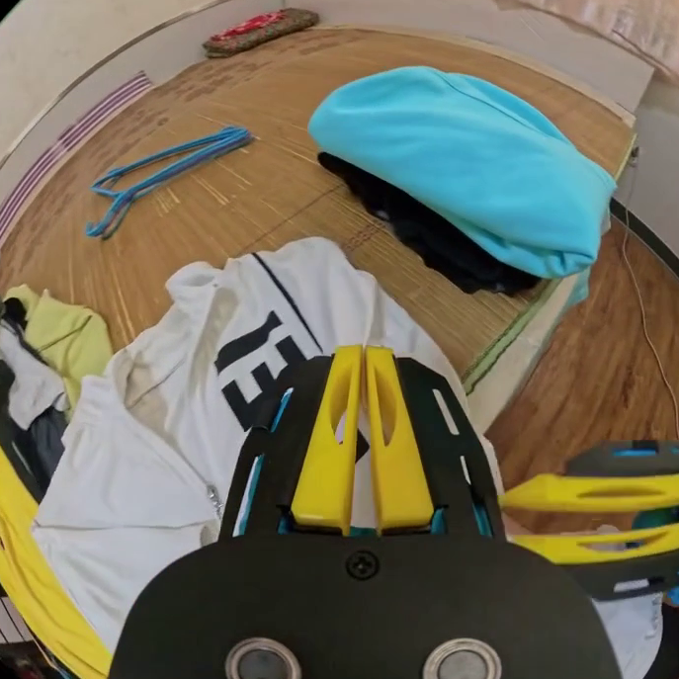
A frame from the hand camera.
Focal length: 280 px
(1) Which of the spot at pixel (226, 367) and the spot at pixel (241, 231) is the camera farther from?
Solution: the spot at pixel (241, 231)
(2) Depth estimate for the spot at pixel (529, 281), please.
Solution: 23.1 cm
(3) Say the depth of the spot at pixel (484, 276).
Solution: 22.6 cm
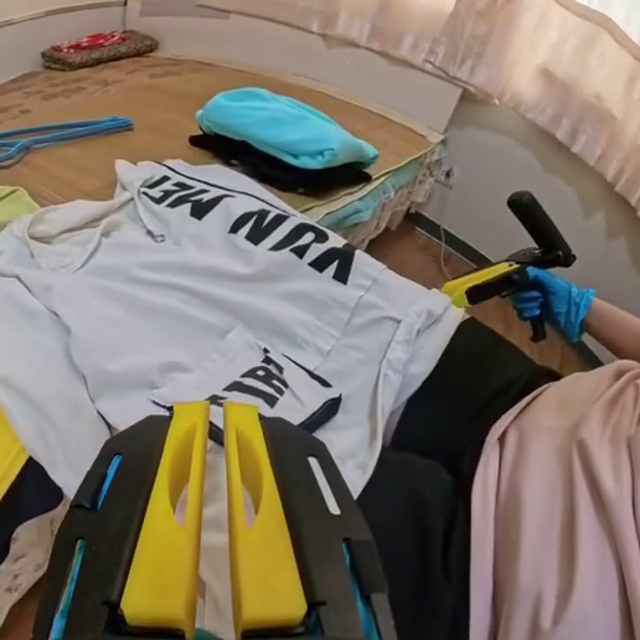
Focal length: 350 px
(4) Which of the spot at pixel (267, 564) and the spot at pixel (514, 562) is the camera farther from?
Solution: the spot at pixel (514, 562)
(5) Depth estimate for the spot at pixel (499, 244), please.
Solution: 174.0 cm
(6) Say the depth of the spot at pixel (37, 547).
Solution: 27.6 cm
